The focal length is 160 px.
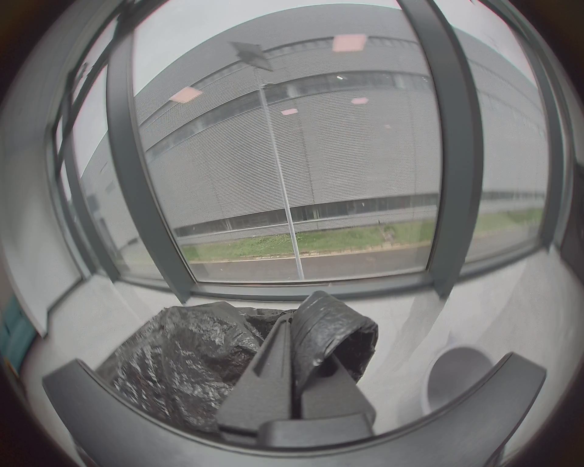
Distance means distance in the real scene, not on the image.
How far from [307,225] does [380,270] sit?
0.402m

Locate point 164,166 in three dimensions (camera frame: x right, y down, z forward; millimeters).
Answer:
(-530, -279, 512)

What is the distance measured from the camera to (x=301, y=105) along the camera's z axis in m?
0.397

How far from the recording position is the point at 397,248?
0.589 metres

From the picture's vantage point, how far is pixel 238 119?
0.426m

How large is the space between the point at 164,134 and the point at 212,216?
0.398 metres

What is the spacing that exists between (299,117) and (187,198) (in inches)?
20.74

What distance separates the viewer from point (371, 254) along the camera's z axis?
614 mm

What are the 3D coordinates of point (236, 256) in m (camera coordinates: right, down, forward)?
(-0.249, 0.102, 0.686)

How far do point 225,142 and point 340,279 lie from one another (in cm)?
72.5

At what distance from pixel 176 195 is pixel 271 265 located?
51.8 cm

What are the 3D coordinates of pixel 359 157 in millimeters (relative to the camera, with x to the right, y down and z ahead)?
(216, -245, 453)

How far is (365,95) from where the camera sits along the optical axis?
0.361m

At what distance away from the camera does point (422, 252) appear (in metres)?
0.583

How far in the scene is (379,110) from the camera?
375mm

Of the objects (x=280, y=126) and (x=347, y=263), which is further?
(x=347, y=263)

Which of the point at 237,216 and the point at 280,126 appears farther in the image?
the point at 237,216

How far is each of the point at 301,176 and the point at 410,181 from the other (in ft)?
1.276

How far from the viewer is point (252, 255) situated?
0.675 m

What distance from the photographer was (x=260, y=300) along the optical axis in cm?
72.0

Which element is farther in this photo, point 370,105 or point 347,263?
point 347,263
